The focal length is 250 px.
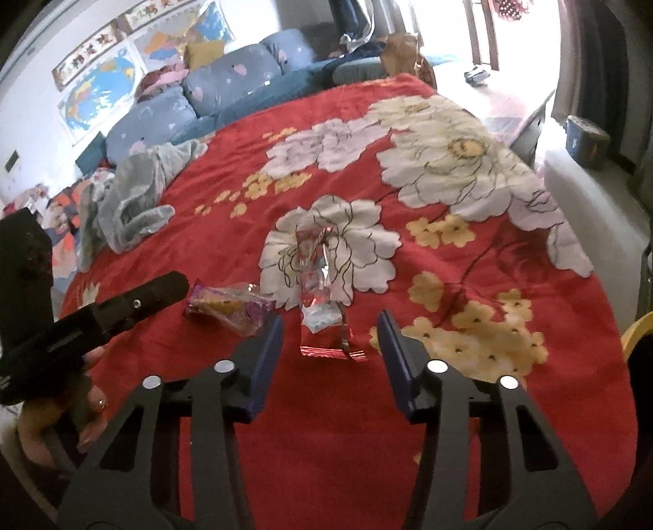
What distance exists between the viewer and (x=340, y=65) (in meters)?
1.528

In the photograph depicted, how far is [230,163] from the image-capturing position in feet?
1.144

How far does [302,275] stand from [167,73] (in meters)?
2.801

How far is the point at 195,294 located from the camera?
0.170 m

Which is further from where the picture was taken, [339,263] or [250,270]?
[250,270]

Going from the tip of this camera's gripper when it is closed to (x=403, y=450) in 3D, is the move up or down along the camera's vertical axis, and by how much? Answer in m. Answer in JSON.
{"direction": "down", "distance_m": 0.052}

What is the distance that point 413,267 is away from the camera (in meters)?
0.148

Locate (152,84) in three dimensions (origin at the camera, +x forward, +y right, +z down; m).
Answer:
(1.543, -1.694, -1.704)

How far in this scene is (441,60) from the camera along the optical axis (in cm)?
116.2

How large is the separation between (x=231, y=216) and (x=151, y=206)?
221 millimetres

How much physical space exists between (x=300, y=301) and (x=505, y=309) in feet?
0.409

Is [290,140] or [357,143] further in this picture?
[290,140]

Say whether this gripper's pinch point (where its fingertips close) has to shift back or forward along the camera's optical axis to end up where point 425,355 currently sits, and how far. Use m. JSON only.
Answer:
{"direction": "back", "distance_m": 0.047}

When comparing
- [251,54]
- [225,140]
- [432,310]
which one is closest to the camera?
[432,310]

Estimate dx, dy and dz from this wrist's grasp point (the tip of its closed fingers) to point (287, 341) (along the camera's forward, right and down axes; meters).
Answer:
(0.014, -0.024, 0.012)

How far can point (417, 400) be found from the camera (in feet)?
0.210

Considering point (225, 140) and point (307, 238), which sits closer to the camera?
point (307, 238)

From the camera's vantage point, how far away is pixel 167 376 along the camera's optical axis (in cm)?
14.5

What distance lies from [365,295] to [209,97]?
256.1 cm

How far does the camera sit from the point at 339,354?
0.383ft

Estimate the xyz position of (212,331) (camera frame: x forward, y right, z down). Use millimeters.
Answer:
(161, -81, 51)

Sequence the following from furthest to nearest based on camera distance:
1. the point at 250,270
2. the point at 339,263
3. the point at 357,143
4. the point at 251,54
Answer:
the point at 251,54 → the point at 357,143 → the point at 250,270 → the point at 339,263

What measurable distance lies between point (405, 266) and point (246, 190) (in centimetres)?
20.4

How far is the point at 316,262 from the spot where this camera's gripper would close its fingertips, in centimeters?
4.6

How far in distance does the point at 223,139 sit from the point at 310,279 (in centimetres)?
46.6

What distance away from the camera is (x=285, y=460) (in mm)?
98

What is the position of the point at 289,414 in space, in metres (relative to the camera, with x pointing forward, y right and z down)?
(0.115, -0.020, 0.082)
